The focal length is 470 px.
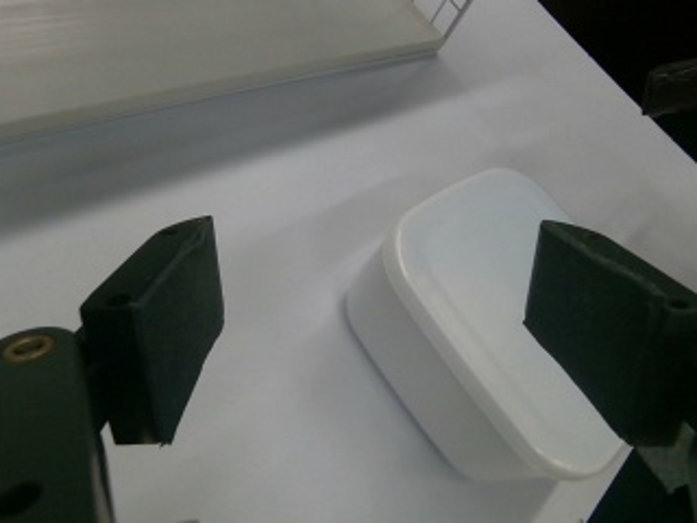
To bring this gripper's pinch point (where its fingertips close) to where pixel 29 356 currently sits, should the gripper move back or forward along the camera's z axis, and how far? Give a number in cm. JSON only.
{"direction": "back", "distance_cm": 4.0}

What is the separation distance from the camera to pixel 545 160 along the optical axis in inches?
14.90

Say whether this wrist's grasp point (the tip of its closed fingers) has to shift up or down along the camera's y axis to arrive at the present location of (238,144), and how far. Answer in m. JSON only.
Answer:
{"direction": "up", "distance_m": 0.060}

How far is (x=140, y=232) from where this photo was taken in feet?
0.705

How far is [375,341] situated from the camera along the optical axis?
21.5 centimetres

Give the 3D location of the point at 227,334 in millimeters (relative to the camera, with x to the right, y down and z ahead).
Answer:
(-53, 32, 208)

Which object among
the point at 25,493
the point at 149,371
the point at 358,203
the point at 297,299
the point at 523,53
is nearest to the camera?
the point at 25,493

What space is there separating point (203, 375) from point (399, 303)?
86 millimetres

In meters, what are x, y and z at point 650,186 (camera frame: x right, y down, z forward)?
(0.272, -0.068, 0.427)

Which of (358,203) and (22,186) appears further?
(358,203)

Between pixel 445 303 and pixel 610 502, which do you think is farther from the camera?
pixel 610 502

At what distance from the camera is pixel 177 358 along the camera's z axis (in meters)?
0.085

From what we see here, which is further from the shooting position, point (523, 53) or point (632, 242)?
point (523, 53)

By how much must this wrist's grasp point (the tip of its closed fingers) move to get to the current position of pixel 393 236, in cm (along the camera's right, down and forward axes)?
(1.4, -0.5, 7.9)

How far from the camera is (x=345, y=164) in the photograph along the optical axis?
0.948 feet

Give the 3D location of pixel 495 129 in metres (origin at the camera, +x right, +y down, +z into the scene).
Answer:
(0.116, -0.104, 0.374)

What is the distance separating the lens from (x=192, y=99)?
0.262 m

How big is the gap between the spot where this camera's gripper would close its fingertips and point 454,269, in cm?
9.0

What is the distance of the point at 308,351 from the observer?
219mm

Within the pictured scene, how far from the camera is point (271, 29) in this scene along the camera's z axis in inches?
12.05

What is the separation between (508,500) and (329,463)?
0.298 ft

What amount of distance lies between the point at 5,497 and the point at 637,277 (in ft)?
0.300

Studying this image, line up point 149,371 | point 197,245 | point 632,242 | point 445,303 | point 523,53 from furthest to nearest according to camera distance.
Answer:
point 523,53
point 632,242
point 445,303
point 197,245
point 149,371

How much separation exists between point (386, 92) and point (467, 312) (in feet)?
0.705

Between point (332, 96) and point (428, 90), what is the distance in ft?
0.293

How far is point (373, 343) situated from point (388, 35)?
0.834 feet

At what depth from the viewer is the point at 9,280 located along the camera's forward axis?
18.3 cm
